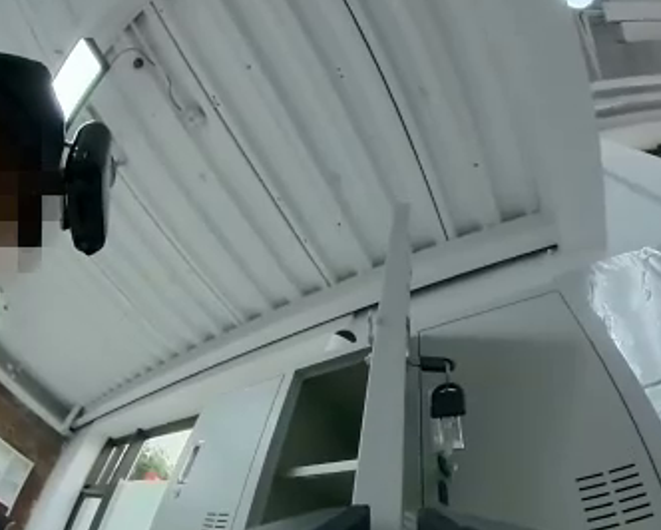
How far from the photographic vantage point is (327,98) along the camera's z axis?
140.9cm

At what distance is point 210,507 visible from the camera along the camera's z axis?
1.413 feet

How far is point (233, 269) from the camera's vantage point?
6.399 feet

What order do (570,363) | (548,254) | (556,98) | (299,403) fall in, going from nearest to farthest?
(570,363) → (299,403) → (556,98) → (548,254)

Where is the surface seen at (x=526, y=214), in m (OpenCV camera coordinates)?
(1.006, -0.324, 1.425)

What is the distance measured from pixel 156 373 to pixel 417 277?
95.32 inches

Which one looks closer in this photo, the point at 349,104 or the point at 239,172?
the point at 349,104

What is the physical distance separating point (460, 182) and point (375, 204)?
0.44 m

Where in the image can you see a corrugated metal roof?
(249, 86)

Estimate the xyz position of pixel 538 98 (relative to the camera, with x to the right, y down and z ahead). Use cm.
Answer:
(74.0, -69.4, 98.6)

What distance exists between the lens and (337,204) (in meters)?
1.64

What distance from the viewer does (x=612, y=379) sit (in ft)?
0.82

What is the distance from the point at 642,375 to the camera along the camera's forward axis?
0.27m

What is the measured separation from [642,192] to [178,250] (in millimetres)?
2849

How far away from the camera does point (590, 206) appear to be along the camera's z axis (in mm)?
1072

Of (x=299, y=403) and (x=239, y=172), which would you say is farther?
(x=239, y=172)

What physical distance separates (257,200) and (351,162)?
53.8 cm

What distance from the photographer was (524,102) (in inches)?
43.78
